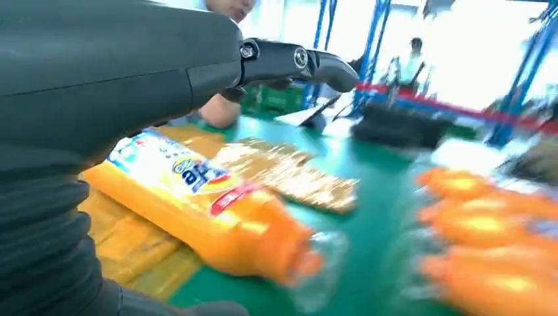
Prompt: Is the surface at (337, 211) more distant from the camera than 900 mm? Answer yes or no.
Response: no

